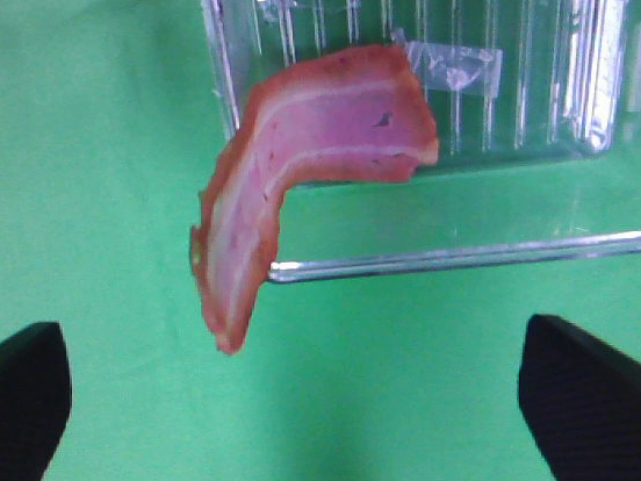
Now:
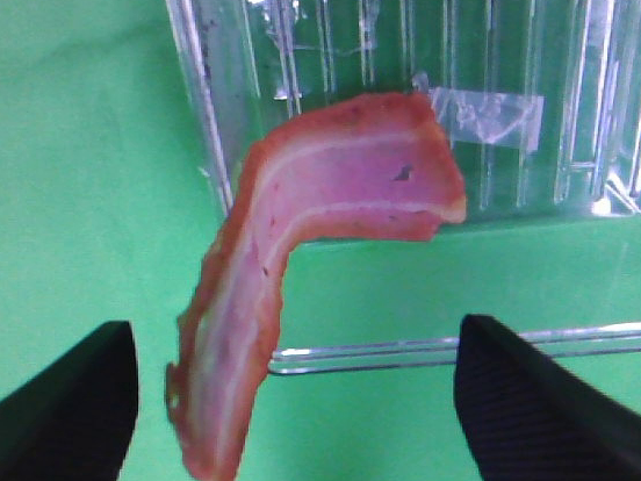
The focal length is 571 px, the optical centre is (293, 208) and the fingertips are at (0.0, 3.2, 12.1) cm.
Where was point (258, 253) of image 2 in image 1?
[260, 177]
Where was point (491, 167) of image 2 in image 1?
[459, 115]
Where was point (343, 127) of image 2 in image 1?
[332, 75]
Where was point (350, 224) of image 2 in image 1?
[338, 167]
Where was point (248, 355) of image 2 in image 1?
[251, 256]
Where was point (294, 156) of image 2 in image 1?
[290, 100]
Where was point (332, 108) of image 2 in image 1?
[323, 59]
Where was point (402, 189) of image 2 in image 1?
[383, 134]
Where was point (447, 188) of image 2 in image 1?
[422, 132]
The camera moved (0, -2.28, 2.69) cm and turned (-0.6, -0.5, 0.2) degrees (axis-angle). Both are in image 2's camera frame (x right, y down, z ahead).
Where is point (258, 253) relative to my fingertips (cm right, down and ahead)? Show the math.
Match in image 1: (260, 177)
Lens distortion: small
Corrected for the turn = (260, 177) rotated by (0.6, 0.5, -0.2) degrees = (265, 171)
Parallax in y = 171 - 253 = -82 px
Pixels from centre = 171 - 208 = -37 px
Depth = (focal length * move down - pixels from centre * move ahead) / parallax = (571 * (-2.28) - (-37) * 2.69) / (-82) = (-1301.88 - (-99.53)) / (-82) = -1202.35 / (-82) = 14.7 cm
Right of the camera = (x - centre x) * depth / focal length = (258 - 293) * 14.7 / 571 = -0.9 cm
Down from the camera = (y - centre y) * depth / focal length = (253 - 208) * 14.7 / 571 = 1.2 cm
Offset = (right, down, depth) - fingertips = (-0.9, 1.2, 14.7) - (0.0, 3.2, 12.1) = (-0.9, -2.0, 2.6) cm
Between the fingers? no
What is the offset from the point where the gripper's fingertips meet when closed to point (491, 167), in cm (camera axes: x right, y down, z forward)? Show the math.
Match in image 1: (459, 115)
Lens distortion: small
Corrected for the turn = (459, 115) rotated by (0.6, 0.5, -0.2) degrees = (464, 108)
Parallax in y = 108 - 167 = -59 px
Pixels from centre = 108 - 208 = -100 px
Depth = (focal length * move down - pixels from centre * move ahead) / parallax = (571 * (-2.28) - (-100) * 2.69) / (-59) = (-1301.88 - (-269)) / (-59) = -1032.88 / (-59) = 17.5 cm
Right of the camera = (x - centre x) * depth / focal length = (491 - 293) * 17.5 / 571 = 6.1 cm
Down from the camera = (y - centre y) * depth / focal length = (167 - 208) * 17.5 / 571 = -1.3 cm
Offset = (right, down, depth) - fingertips = (6.1, -1.3, 17.5) - (0.0, 3.2, 12.1) = (6.1, -4.5, 5.4) cm
Between the fingers? no
